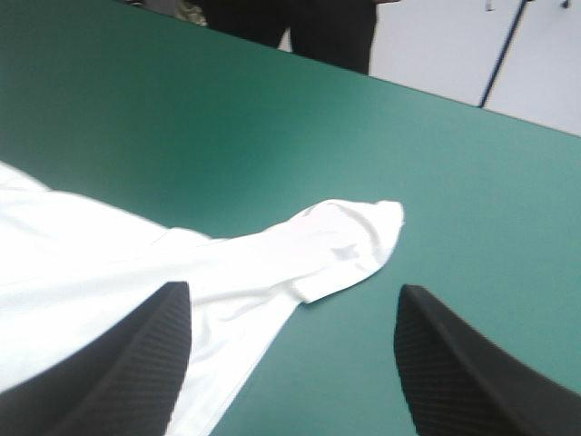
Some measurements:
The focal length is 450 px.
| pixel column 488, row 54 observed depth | 178 centimetres |
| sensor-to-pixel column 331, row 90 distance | 57 centimetres |
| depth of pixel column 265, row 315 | 41 centimetres |
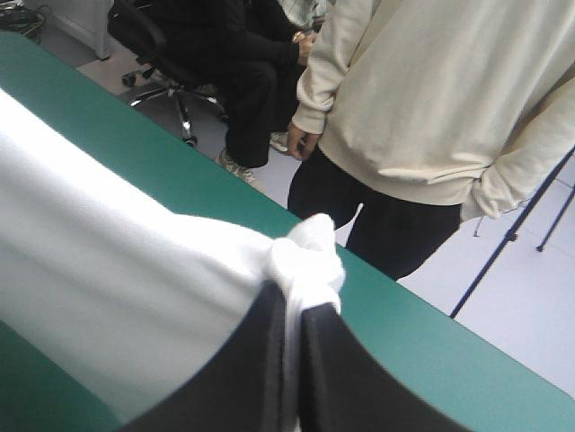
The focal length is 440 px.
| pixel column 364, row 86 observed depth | 84 centimetres |
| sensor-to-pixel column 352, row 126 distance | 89 centimetres |
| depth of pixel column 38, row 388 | 47 centimetres |
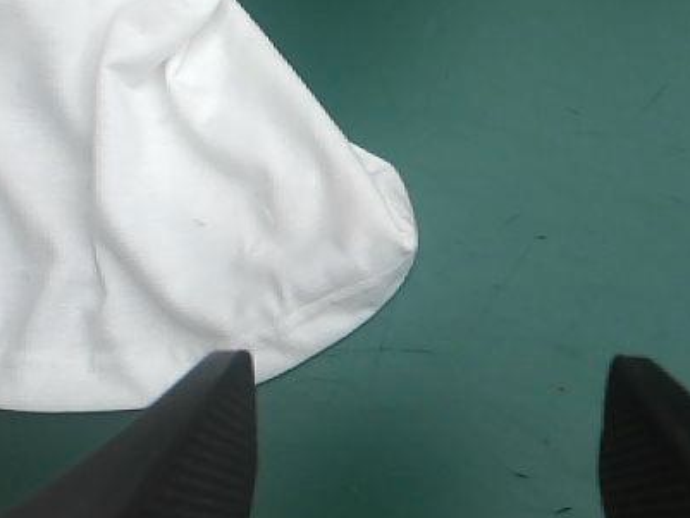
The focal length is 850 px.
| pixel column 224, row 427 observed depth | 11 centimetres |
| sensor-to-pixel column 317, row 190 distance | 33 centimetres |
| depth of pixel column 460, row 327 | 32 centimetres |
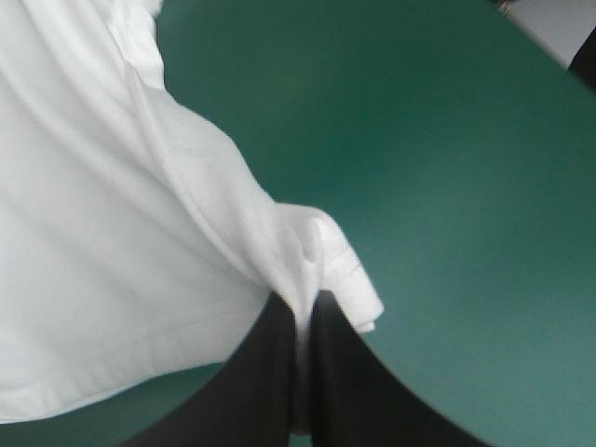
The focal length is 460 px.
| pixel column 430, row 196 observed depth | 36 centimetres |
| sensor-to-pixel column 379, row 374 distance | 8 centimetres |
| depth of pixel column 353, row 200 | 36 centimetres |
